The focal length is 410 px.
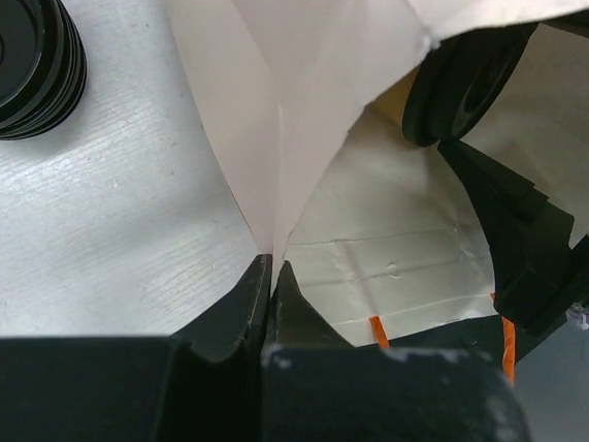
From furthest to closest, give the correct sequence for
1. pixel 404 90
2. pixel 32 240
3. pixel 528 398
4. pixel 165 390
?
pixel 528 398 → pixel 32 240 → pixel 404 90 → pixel 165 390

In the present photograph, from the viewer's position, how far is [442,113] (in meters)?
0.209

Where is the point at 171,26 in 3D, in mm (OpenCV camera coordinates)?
(-80, -127, 262)

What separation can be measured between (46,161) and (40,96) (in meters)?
0.091

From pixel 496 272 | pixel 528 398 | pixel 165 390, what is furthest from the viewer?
pixel 528 398

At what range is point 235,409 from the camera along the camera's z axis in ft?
0.183

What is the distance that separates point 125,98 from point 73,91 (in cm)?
4.6

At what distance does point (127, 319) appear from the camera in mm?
280

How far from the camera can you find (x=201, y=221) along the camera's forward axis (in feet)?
0.963

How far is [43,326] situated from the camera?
25.9 centimetres

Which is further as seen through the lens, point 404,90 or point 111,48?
point 111,48

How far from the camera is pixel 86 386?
3.1 cm

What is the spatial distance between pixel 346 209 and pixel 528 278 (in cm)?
13.2

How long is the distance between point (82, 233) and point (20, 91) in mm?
114

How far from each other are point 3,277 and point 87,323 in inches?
2.30

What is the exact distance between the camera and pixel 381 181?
0.275 m

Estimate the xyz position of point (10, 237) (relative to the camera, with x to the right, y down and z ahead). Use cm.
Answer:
(-17.7, 1.0, 24.7)

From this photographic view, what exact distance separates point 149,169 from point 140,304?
0.094 metres

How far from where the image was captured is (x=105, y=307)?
0.896 feet

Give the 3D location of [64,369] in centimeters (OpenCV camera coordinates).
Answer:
(-1.8, 1.2, 3.2)

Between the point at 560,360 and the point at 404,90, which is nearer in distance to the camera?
the point at 404,90

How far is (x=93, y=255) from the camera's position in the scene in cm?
26.7

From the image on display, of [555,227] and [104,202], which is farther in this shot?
[104,202]
